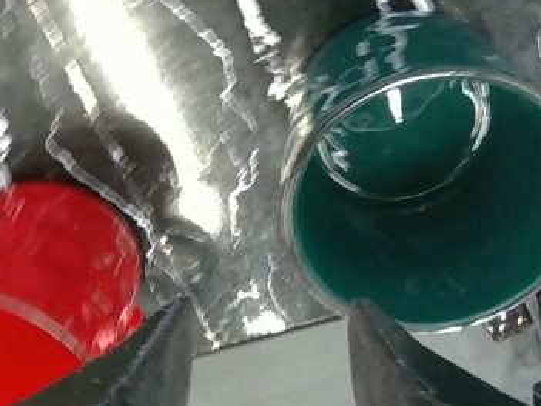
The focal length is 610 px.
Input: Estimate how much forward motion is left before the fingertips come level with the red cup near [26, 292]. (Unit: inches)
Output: About 1.4 in.
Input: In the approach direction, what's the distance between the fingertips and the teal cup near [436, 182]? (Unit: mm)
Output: Approx. 101 mm.
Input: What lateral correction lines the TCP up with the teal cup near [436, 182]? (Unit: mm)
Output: 70 mm right, roughly.
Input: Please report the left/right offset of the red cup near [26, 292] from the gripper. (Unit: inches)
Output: About 3.3 in left.
